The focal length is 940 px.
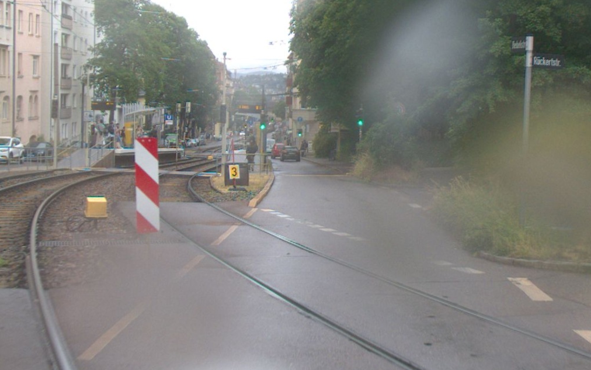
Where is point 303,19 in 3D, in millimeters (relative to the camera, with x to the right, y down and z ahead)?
(505, -9281, 55185)

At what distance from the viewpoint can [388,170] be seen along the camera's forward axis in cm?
3487

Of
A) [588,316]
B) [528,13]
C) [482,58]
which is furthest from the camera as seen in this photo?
[482,58]

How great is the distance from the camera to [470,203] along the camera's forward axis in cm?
1528

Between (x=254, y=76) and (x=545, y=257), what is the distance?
426 cm

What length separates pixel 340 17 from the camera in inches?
2121

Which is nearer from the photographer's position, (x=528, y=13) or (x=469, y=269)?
(x=469, y=269)

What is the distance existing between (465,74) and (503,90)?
5.13 feet

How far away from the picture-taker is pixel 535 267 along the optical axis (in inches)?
437

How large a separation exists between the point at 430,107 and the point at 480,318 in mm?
27413

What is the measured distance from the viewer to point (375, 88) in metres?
56.6

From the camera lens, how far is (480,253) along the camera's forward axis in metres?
12.6

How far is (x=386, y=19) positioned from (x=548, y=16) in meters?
21.1

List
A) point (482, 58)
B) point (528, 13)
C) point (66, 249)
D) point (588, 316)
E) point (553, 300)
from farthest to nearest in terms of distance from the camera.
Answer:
1. point (482, 58)
2. point (528, 13)
3. point (66, 249)
4. point (553, 300)
5. point (588, 316)

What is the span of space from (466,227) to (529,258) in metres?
3.01

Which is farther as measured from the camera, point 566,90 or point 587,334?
point 566,90

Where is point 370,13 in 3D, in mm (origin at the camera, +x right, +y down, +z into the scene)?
(4025, -8725, 49882)

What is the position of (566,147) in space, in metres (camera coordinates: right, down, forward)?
(9.13, -1.22, 31.38)

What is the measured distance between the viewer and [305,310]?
8.08 metres

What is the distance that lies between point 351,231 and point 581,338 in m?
7.89

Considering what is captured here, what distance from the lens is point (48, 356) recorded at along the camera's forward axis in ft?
20.5

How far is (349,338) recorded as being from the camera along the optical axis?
23.3 feet

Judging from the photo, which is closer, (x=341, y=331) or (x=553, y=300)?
(x=341, y=331)
